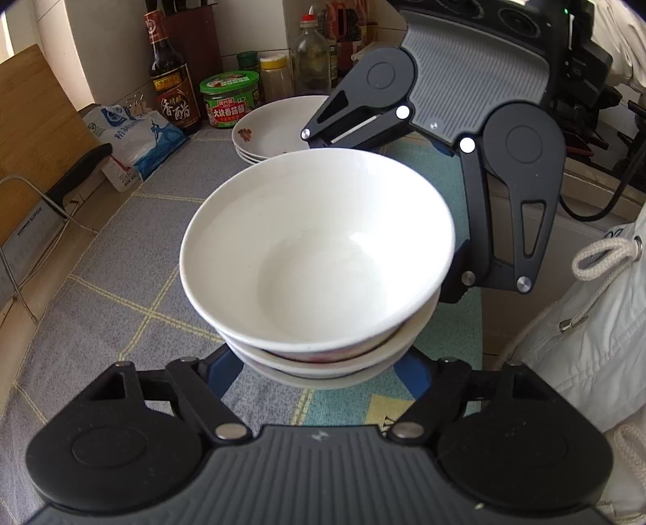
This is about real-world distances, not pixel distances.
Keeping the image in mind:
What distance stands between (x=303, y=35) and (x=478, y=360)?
522mm

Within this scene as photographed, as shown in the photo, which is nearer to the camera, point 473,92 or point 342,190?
point 473,92

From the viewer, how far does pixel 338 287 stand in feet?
0.479

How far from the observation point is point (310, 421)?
180 millimetres

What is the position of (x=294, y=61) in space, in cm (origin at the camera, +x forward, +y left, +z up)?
(42.8, 4.4, 36.1)

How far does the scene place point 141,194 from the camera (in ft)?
1.157

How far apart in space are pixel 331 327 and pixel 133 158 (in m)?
0.412

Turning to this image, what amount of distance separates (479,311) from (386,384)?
0.098m

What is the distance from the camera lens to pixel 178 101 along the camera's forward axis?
0.404 m

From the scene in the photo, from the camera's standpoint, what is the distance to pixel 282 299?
0.142m

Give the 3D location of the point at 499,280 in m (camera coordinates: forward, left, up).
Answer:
(0.122, -0.083, -0.004)

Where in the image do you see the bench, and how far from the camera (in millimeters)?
(121,259), 281 millimeters

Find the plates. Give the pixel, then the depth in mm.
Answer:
[275,129], 387 mm

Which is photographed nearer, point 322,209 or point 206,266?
point 206,266

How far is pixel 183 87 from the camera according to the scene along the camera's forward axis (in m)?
0.392

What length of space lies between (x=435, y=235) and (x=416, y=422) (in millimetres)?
81

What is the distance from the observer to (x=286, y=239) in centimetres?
15.8

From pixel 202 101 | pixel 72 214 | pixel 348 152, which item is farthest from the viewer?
pixel 202 101

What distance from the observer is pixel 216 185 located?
0.345 meters
